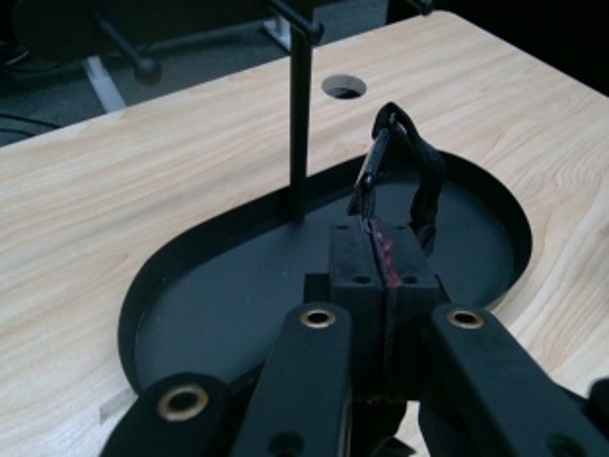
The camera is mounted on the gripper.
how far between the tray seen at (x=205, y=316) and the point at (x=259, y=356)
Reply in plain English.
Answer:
Approximately 4.7 centimetres.
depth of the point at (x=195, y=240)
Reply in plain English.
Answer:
Depth: 29.8 centimetres.
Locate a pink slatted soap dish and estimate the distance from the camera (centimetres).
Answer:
The camera can't see the pink slatted soap dish from here.
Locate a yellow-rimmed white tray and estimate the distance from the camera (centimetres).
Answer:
This photo doesn't show any yellow-rimmed white tray.
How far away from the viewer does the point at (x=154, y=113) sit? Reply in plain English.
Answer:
Depth: 42.1 centimetres.
